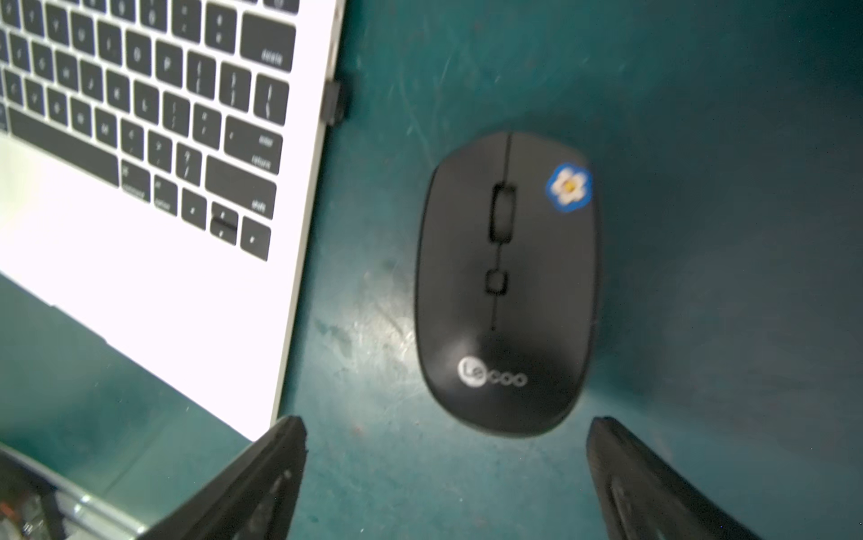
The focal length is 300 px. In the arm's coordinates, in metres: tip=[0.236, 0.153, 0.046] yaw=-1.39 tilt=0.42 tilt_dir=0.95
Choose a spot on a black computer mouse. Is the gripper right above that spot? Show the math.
Black computer mouse: at (508, 265)
Spot straight below the gripper: (465, 374)
Error right in the picture: about 0.018 m
Error up in the picture: about 0.051 m
Picture right, in the arm's axes = (cos(yaw), sin(yaw)) = (cos(-1.39), sin(-1.39)) = (0.180, -0.984)
Picture up, in the arm's axes = (-sin(yaw), cos(yaw)) = (0.984, 0.180)
Move = error right * picture right + error up * picture up = 0.018 * (0.180, -0.984) + 0.051 * (0.984, 0.180) = (0.053, -0.009) m
Goal = tip + move = (0.236, 0.153) + (0.053, -0.009) = (0.289, 0.144) m
Length of the move = sqrt(0.053^2 + (-0.009)^2) = 0.054 m
Lined up (within 0.02 m)? 0.054 >= 0.02, so no
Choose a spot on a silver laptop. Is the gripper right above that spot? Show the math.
Silver laptop: at (163, 126)
Spot straight below the gripper: (465, 374)
Error right in the picture: about -0.152 m
Error up in the picture: about 0.103 m
Picture right, in the arm's axes = (cos(yaw), sin(yaw)) = (cos(-1.39), sin(-1.39)) = (0.180, -0.984)
Picture up, in the arm's axes = (-sin(yaw), cos(yaw)) = (0.984, 0.180)
Move = error right * picture right + error up * picture up = -0.152 * (0.180, -0.984) + 0.103 * (0.984, 0.180) = (0.074, 0.168) m
Goal = tip + move = (0.236, 0.153) + (0.074, 0.168) = (0.310, 0.321) m
Length of the move = sqrt(0.074^2 + 0.168^2) = 0.184 m
Lined up (within 0.02 m)? 0.184 >= 0.02, so no
